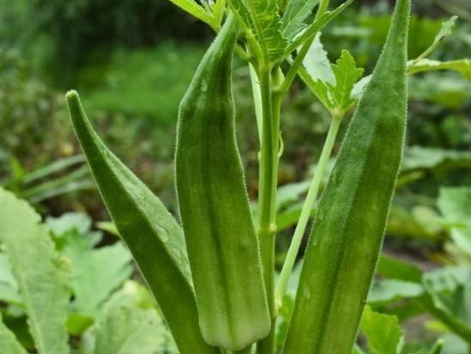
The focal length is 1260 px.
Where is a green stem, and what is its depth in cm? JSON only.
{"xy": [307, 210], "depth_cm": 39.8}
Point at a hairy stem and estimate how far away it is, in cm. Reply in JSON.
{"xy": [267, 235], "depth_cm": 39.0}
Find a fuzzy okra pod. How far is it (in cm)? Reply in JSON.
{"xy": [348, 234], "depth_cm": 38.4}
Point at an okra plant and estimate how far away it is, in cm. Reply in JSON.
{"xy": [209, 171], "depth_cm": 38.1}
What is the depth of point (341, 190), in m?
0.391
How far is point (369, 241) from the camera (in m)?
0.386
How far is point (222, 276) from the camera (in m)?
0.375
